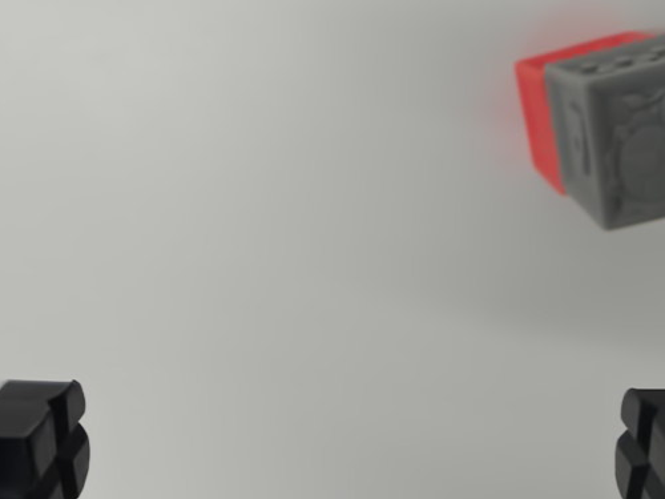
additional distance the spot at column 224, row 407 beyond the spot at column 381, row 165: 5.7 cm
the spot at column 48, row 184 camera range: 35.5 cm
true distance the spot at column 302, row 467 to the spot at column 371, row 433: 4.8 cm
